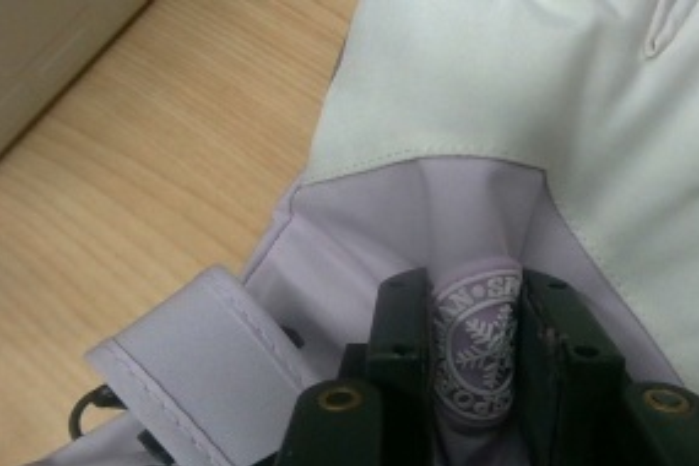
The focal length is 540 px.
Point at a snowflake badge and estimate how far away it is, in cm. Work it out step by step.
Pixel: (474, 305)
Edges: (477, 275), (477, 423)
Size in pixels = 423 - 275 = 148 px
True size ≈ 2.7 cm
Depth = focal length × true size / size in pixels = 540 × 2.7 / 148 = 9.9 cm
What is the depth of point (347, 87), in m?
0.108
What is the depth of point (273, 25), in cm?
20.5
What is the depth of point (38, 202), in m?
0.189
